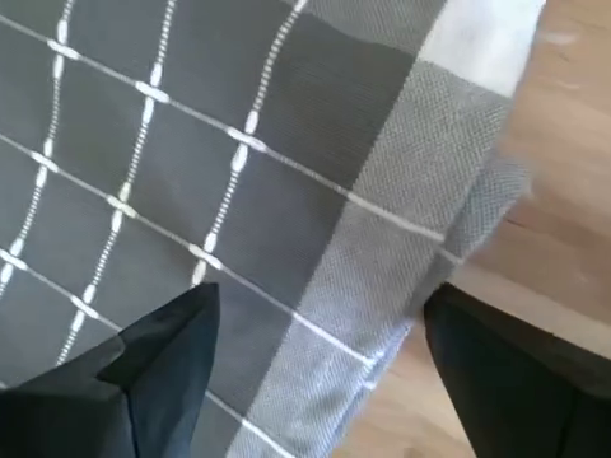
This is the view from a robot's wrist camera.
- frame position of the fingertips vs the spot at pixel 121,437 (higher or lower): higher
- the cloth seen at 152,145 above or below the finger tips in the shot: above
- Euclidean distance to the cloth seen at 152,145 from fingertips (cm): 6
